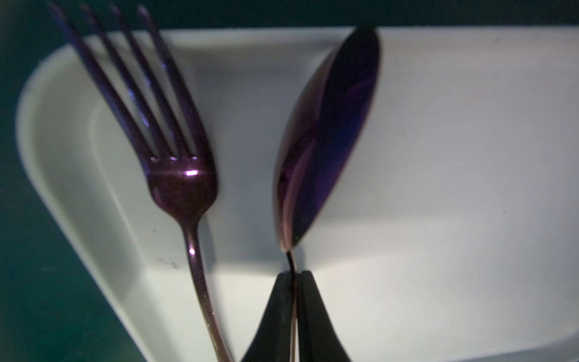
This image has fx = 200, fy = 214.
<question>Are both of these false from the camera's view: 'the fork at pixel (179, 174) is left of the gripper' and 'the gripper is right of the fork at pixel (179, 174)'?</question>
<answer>no</answer>
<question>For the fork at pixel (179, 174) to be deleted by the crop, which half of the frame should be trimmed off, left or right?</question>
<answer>left</answer>
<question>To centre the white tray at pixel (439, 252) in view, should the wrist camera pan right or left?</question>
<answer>right</answer>
